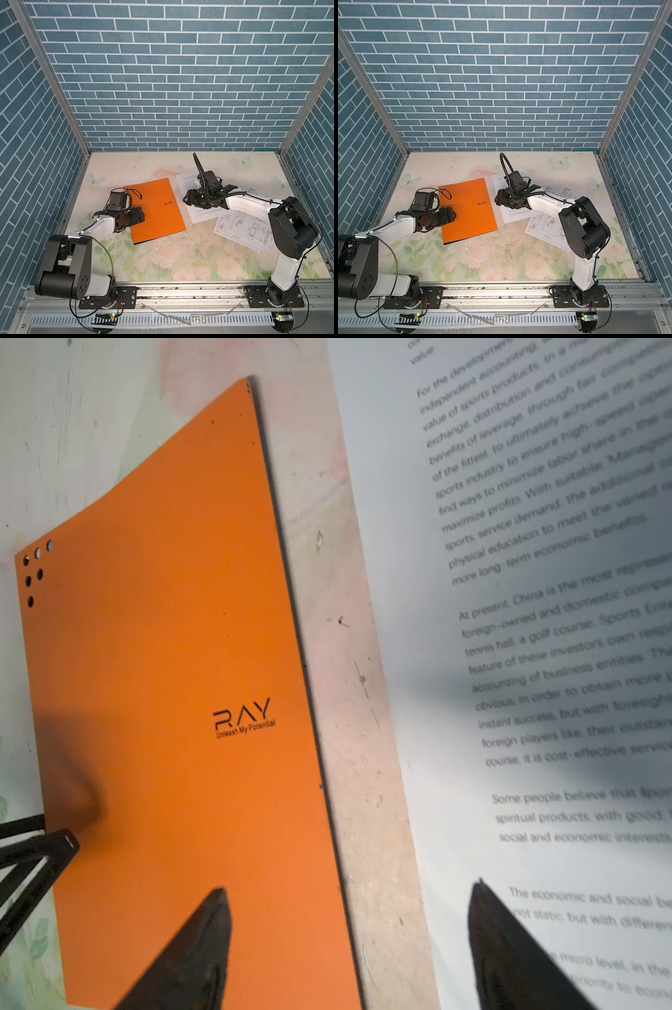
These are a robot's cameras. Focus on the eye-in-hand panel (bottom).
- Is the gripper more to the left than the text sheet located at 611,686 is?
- yep
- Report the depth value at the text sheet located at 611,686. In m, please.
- 0.117 m
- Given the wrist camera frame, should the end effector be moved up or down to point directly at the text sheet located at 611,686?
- up
